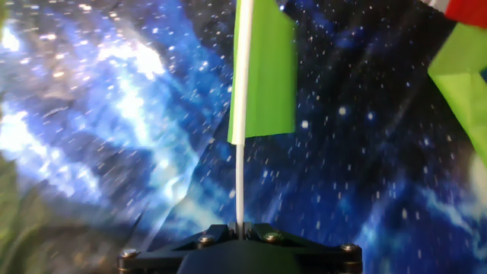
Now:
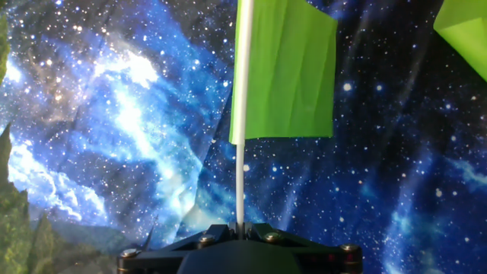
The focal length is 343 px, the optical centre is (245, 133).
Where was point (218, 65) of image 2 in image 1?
[225, 70]
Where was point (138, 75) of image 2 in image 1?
[144, 66]
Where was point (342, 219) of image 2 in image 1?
[318, 225]
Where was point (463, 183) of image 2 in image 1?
[426, 209]
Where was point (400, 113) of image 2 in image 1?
[384, 142]
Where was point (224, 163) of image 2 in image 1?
[219, 162]
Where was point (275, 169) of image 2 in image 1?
[265, 174]
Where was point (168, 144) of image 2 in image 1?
[167, 137]
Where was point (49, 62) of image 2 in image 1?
[51, 36]
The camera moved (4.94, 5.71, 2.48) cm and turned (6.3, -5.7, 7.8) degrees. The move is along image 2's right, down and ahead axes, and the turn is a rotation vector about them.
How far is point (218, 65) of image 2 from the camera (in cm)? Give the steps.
Same point in image 1: (225, 70)
Lens distortion: small
Corrected for the turn = (225, 70) rotated by (-6.3, 5.7, -7.8) degrees = (253, 109)
Parallax in y = 109 − 65 = 44 px
Pixels from centre = 109 − 133 = -24 px
Depth = (focal length × move down − pixels from centre × move ahead) / parallax = (343 × 5.71 − (-24) × 2.48) / 44 = (1958.53 − (-59.52)) / 44 = 2018.05 / 44 = 45.9 cm
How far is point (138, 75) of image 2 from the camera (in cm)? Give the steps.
Same point in image 1: (144, 66)
Lens distortion: small
Corrected for the turn = (144, 66) rotated by (-6.3, 5.7, -7.8) degrees = (176, 117)
Parallax in y = 117 − 75 = 42 px
Pixels from centre = 117 − 133 = -16 px
Depth = (focal length × move down − pixels from centre × move ahead) / parallax = (343 × 5.71 − (-16) × 2.48) / 42 = (1958.53 − (-39.68)) / 42 = 1998.21 / 42 = 47.6 cm
